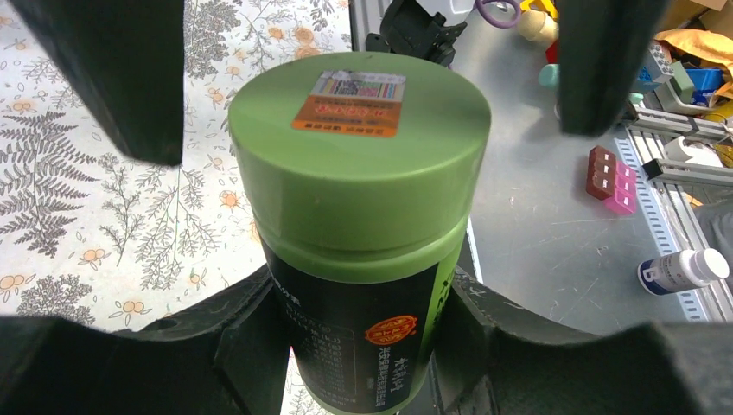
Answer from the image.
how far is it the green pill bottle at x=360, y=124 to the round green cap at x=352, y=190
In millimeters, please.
~15 mm
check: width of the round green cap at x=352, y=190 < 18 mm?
No.
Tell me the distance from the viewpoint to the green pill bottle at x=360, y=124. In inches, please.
2.6 in, roughly.
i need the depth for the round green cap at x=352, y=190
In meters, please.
0.057 m or so.
